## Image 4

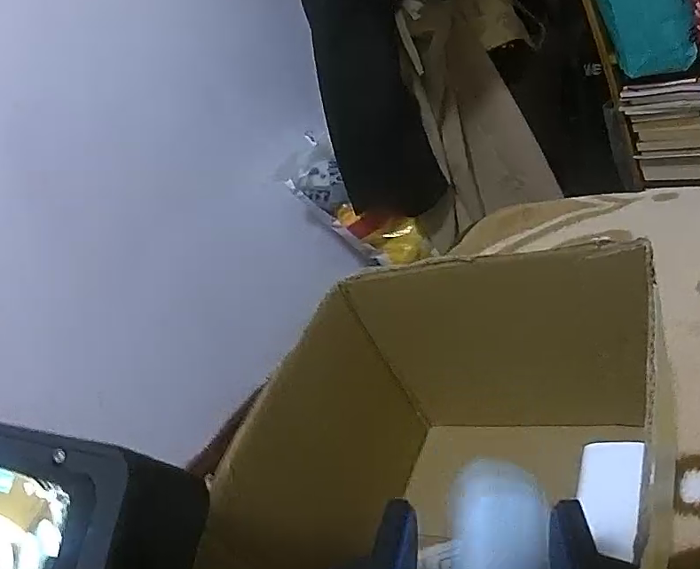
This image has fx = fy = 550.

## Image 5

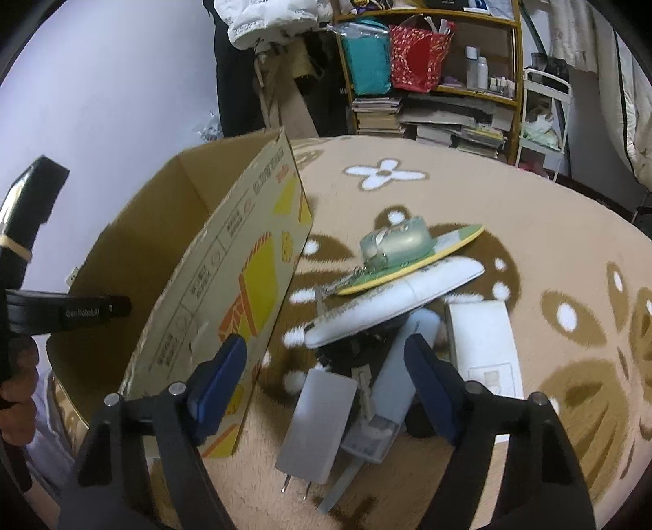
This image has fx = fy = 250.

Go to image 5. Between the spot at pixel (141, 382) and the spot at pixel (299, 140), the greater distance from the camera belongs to the spot at pixel (299, 140).
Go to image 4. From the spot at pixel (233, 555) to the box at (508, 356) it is 14.8 centimetres.
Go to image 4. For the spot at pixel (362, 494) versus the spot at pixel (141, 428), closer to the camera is the spot at pixel (362, 494).
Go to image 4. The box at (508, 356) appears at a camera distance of 24.2 centimetres.
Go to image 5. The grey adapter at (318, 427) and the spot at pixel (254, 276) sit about 10.6 centimetres from each other.
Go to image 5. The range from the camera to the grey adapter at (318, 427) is 11.0 centimetres.
